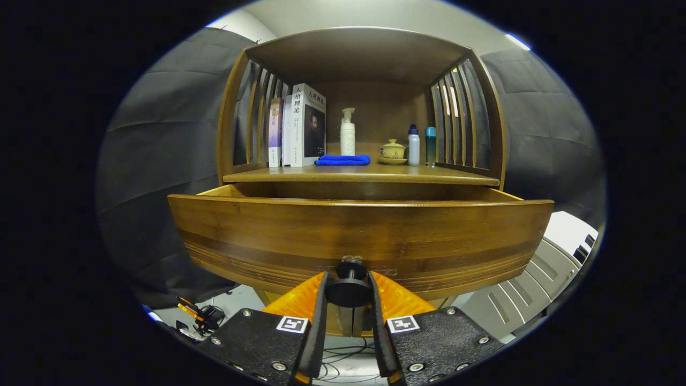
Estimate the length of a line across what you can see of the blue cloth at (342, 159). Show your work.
Physical size ≈ 14.5 cm
Edges: (315, 160), (370, 159)
Apparent size = √((370 − 315)² + (160 − 159)²) = 55 px
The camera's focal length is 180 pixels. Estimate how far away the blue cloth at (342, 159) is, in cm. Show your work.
Depth = focal length × physical size / apparent size = 180 × 14.5 / 55 = 47.5 cm
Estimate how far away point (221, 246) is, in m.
0.16
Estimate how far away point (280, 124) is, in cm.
42.5
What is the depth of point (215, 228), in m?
0.15
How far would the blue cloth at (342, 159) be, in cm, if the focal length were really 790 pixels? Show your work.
Depth = focal length × physical size / apparent size = 790 × 14.5 / 55 = 208.3 cm
